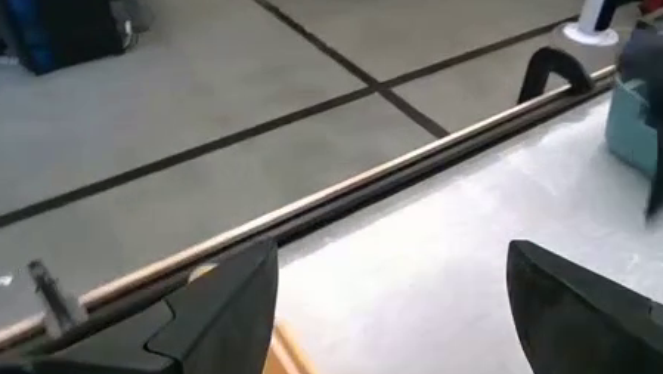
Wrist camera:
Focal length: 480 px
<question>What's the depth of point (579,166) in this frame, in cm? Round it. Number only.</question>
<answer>49</answer>
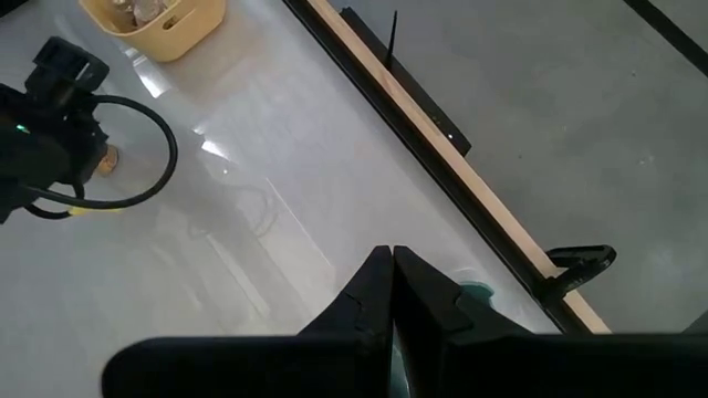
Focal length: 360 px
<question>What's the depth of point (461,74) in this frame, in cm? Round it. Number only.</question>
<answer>138</answer>
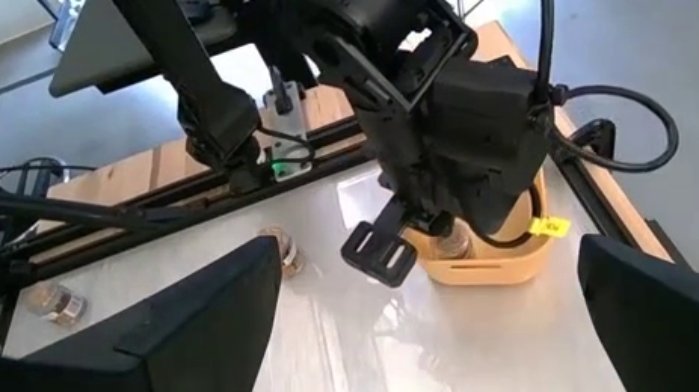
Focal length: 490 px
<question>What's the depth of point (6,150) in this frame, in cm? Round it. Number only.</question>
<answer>257</answer>
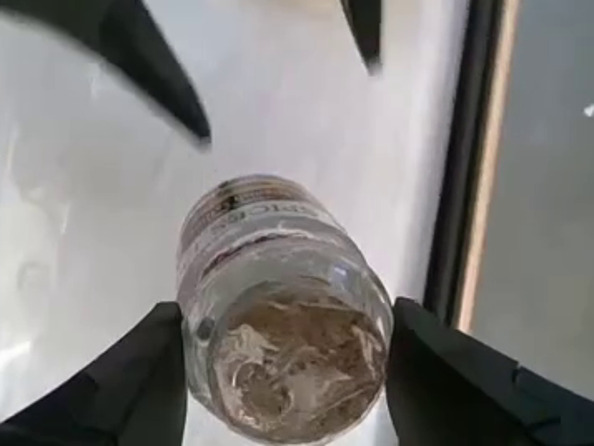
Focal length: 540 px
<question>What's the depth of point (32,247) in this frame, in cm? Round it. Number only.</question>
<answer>31</answer>
